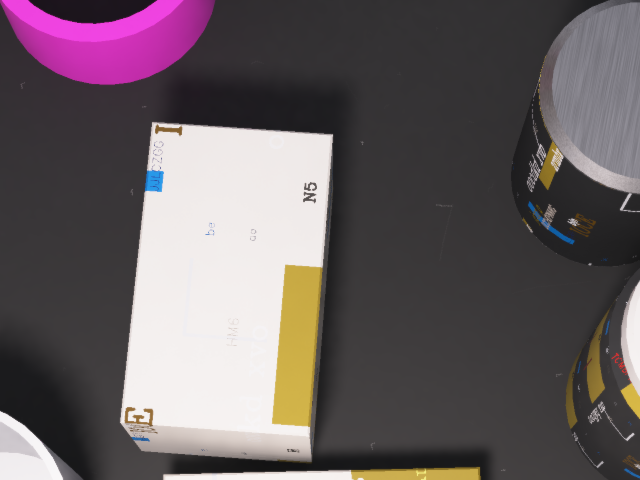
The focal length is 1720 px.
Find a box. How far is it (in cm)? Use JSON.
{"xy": [230, 293], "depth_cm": 62.2}
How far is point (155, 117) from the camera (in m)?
0.716
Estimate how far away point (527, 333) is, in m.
0.691
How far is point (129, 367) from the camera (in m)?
0.615
